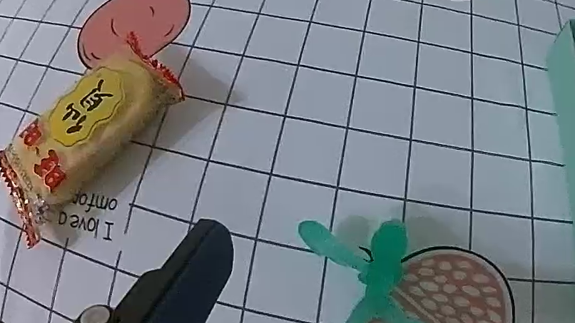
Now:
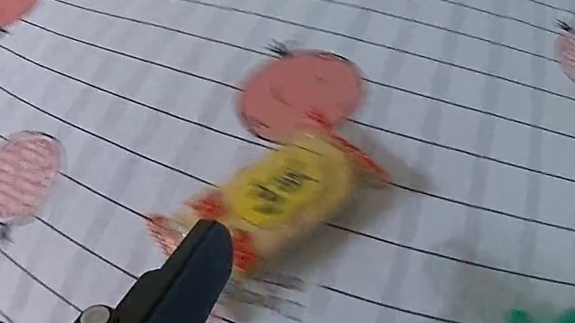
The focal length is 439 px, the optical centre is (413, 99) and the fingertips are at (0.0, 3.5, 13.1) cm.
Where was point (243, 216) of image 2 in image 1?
[56, 138]
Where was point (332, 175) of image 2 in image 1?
[132, 90]
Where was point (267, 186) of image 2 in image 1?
[76, 108]
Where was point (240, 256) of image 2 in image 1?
[50, 175]
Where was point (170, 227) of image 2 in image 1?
[8, 159]
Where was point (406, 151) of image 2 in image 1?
[222, 67]
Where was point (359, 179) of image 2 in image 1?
[163, 94]
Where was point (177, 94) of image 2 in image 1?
[33, 42]
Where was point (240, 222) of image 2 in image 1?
[53, 144]
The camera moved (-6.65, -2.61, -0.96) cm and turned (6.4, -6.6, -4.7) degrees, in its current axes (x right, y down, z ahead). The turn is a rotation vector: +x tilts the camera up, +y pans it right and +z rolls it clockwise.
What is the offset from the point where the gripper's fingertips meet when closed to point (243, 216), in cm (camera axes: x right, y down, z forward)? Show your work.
Same point in image 1: (56, 138)
Lens distortion: too large to triangulate
Depth by eye ≈ 16.2 cm
Right of the camera ≈ -6.8 cm
Down from the camera ≈ 4.7 cm
Offset = (right, down, depth) - fingertips = (-6.8, 4.7, 16.2) - (0.0, 3.5, 13.1) = (-6.8, 1.2, 3.1) cm
Would closing now pinch that exact spot? no
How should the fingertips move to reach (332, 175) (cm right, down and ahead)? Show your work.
Same point in image 1: (132, 90)
Lens distortion: too large to triangulate
Depth by eye ≈ 17.9 cm
Right of the camera = (x - centre x) · depth / focal length = (332 - 413) · 17.9 / 439 = -3.3 cm
Down from the camera = (y - centre y) · depth / focal length = (175 - 99) · 17.9 / 439 = 3.1 cm
Offset = (right, down, depth) - fingertips = (-3.3, 3.1, 17.9) - (0.0, 3.5, 13.1) = (-3.3, -0.4, 4.8) cm
Would closing now pinch that exact spot? no
